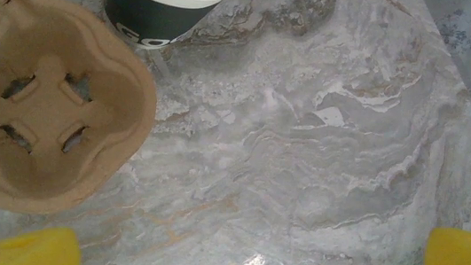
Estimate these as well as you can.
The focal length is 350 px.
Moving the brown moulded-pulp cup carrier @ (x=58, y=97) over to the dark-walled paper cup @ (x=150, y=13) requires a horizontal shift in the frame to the right.
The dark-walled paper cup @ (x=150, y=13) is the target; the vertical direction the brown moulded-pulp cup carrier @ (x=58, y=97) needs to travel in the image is up.
